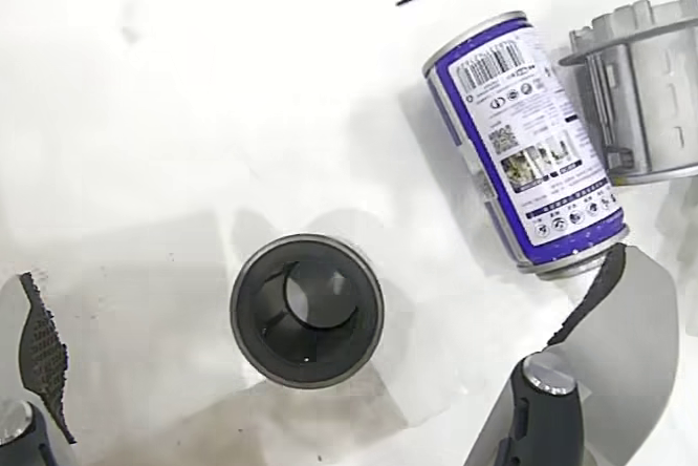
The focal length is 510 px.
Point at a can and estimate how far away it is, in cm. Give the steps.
Position in the image: (524, 142)
Edge pixels: (468, 31), (581, 262)
Size in the image = √((581 - 468)² + (262 - 31)²) = 257 px
Physical size ≈ 9.3 cm
Depth = focal length · physical size / size in the image = 510 · 9.3 / 257 = 18.5 cm
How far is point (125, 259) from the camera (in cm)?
24.8
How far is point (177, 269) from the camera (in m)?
0.245
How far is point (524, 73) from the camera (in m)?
0.178
